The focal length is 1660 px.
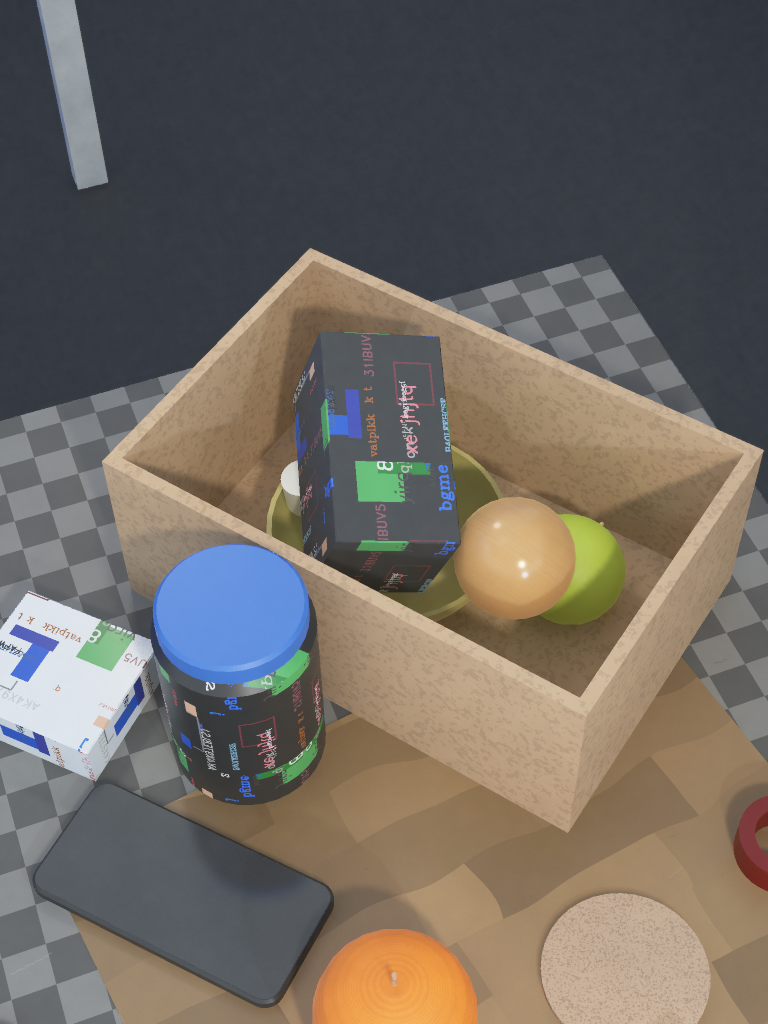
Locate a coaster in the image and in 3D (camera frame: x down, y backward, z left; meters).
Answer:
(624,964), at (0.230, -0.846, -0.122)

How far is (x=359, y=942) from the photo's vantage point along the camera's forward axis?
795mm

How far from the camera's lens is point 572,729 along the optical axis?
81.8 cm

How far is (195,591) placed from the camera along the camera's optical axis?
831mm

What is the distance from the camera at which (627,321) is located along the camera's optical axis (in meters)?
1.135

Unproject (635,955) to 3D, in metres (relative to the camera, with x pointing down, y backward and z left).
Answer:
(0.227, -0.849, -0.128)

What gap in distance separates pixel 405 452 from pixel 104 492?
0.239 meters

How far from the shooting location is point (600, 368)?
1.108 meters

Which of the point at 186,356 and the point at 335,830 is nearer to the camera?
the point at 335,830

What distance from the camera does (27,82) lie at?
232.5 cm

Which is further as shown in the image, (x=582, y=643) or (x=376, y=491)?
(x=582, y=643)

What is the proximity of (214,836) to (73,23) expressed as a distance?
1367 millimetres

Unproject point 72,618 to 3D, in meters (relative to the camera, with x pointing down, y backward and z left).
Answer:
(0.061, -0.951, 0.178)

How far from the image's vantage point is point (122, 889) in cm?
87.0

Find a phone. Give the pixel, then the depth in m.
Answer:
(185, 894), 0.868 m

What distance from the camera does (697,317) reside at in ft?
6.641

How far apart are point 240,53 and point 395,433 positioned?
1.591 m

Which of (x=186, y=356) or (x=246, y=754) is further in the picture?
(x=186, y=356)

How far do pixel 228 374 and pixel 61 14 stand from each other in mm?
1164
